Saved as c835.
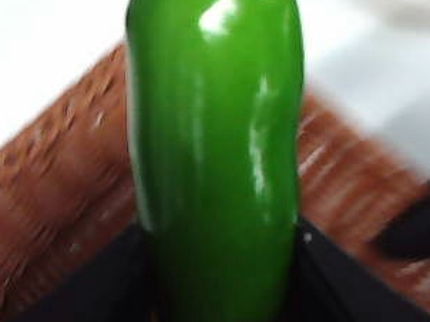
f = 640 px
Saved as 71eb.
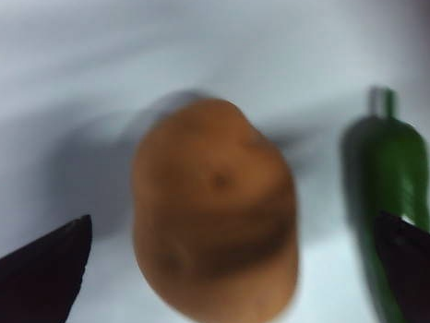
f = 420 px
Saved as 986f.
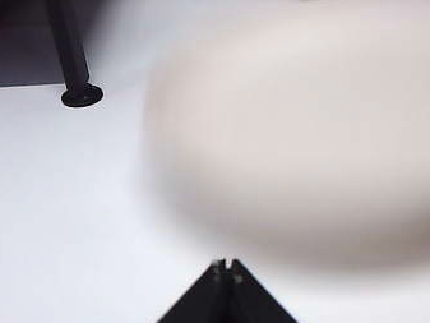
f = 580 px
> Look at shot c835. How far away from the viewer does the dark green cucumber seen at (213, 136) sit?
94 mm
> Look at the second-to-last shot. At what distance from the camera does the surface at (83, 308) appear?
96 mm
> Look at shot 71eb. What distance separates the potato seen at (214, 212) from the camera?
154 mm
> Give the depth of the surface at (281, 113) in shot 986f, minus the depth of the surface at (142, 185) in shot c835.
266 mm
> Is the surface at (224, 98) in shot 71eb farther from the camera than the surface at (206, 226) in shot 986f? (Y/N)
N
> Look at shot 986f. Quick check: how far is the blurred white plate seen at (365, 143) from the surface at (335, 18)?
191 mm
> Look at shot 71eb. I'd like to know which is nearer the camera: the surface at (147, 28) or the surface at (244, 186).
the surface at (244, 186)
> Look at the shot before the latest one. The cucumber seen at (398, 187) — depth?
189 mm
